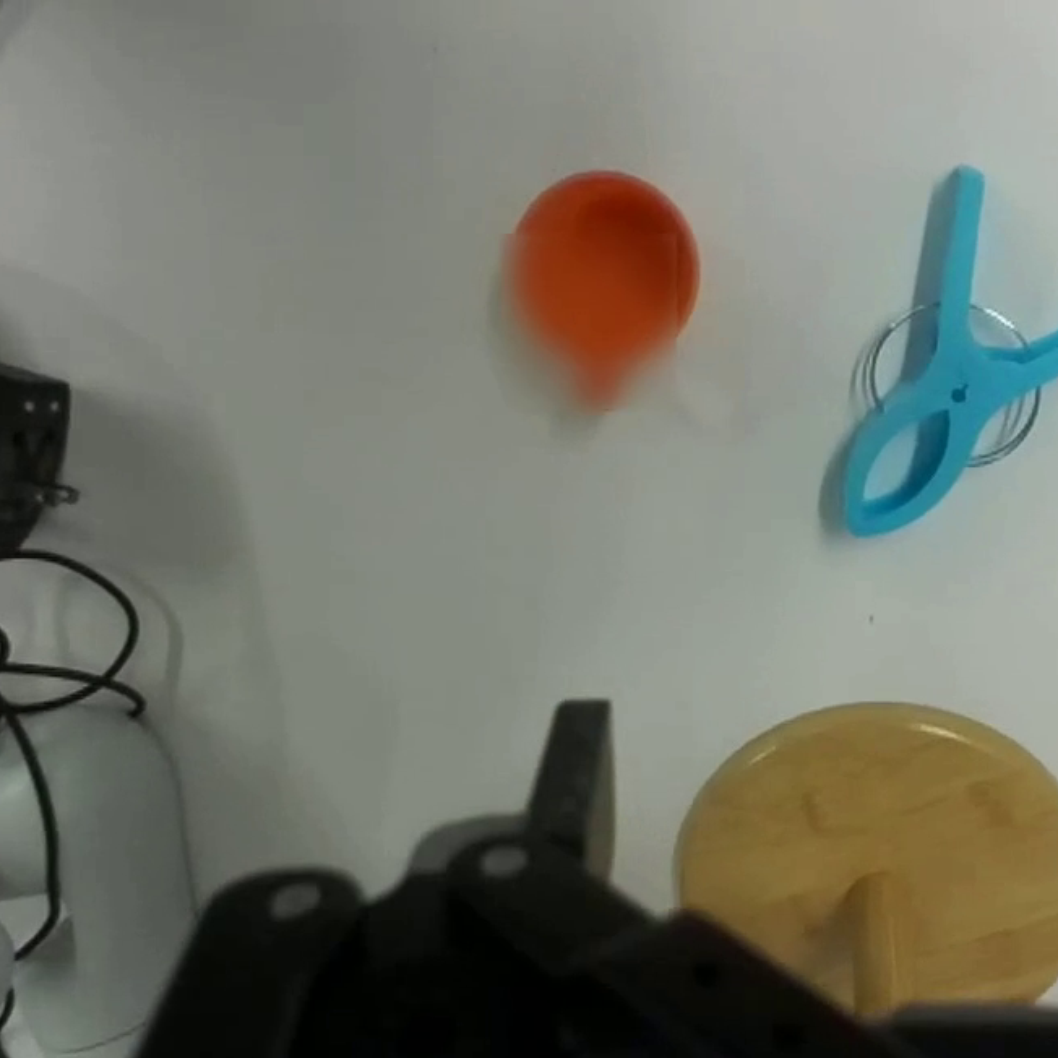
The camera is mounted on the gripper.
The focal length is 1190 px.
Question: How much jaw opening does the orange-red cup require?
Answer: 0.059 metres

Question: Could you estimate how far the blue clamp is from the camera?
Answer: 0.381 metres

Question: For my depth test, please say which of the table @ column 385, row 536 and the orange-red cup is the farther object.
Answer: the table

